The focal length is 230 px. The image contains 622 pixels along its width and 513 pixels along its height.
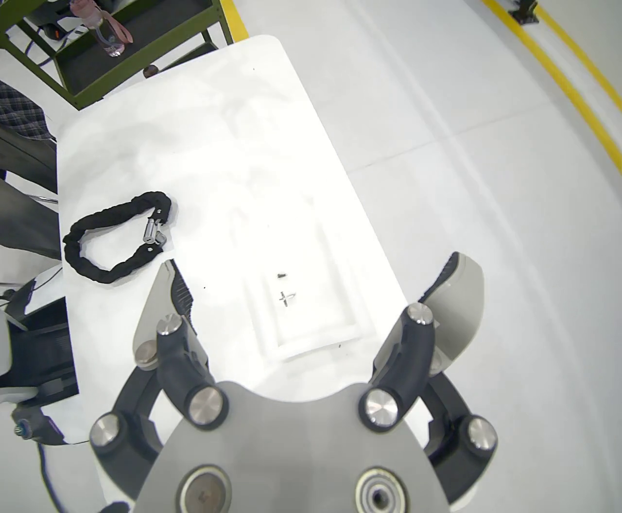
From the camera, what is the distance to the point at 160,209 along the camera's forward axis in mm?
430

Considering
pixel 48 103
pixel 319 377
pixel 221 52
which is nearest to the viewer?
pixel 319 377

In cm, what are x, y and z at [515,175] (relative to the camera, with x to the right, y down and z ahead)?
(104.4, -35.1, 102.0)

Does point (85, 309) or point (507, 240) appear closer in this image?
point (85, 309)

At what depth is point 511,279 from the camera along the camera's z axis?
0.923m

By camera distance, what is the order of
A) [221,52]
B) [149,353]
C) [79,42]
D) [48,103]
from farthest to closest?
[48,103] > [79,42] > [221,52] > [149,353]

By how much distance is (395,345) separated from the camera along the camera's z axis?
0.255 feet

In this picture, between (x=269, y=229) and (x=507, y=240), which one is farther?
(x=507, y=240)

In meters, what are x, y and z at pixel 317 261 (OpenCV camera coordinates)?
(0.031, 0.022, 0.397)

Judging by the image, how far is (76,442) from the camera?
2.152 ft

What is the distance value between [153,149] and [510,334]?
1.371m

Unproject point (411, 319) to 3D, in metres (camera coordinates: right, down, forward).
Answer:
(0.039, 0.024, 0.078)

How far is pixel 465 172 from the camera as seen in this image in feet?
3.412

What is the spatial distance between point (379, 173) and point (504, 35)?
4.386 feet

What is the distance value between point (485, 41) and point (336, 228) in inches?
70.67

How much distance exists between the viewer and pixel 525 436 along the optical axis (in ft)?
2.604

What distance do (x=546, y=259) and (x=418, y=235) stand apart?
0.589m

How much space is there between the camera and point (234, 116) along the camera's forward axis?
487mm

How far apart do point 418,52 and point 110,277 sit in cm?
173.6

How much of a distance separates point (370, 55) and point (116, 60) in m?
1.223

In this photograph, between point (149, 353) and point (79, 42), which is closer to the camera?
point (149, 353)

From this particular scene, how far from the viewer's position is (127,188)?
1.565 ft

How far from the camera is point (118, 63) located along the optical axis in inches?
33.39
